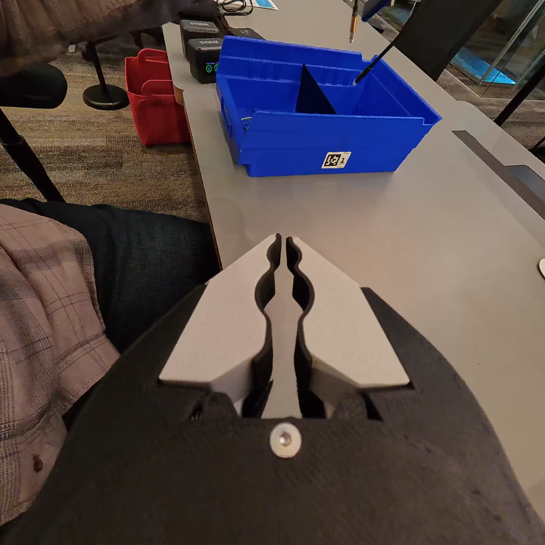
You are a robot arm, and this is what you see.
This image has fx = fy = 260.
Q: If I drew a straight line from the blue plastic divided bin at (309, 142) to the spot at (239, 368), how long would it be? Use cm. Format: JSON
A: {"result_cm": 34.3}
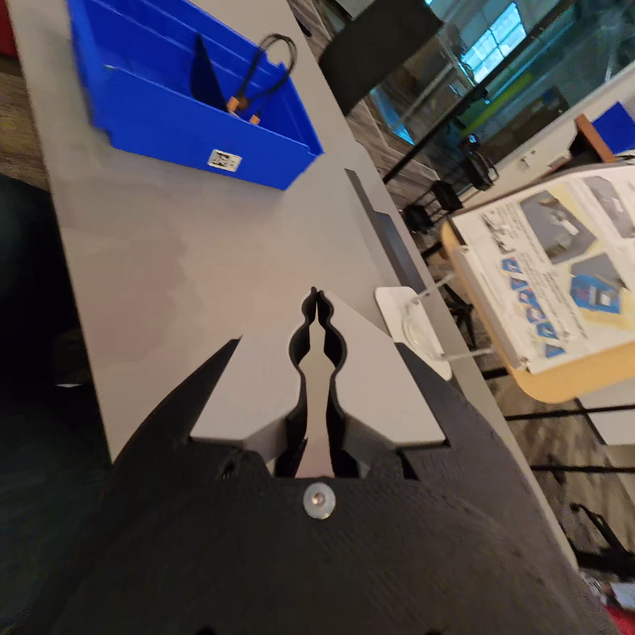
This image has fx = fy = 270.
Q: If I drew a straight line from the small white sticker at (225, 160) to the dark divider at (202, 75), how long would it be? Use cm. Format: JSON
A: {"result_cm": 14.5}
